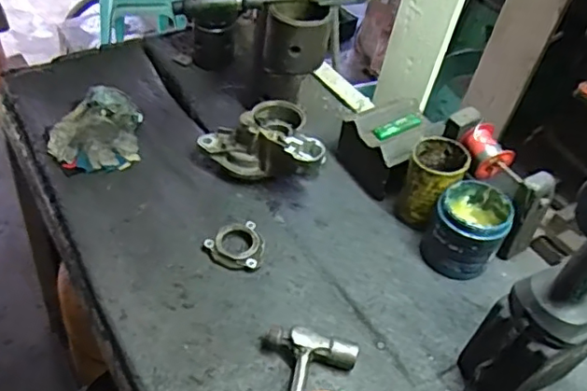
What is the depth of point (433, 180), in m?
0.772
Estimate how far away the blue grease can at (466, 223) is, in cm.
76.6
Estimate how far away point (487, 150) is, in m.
0.755
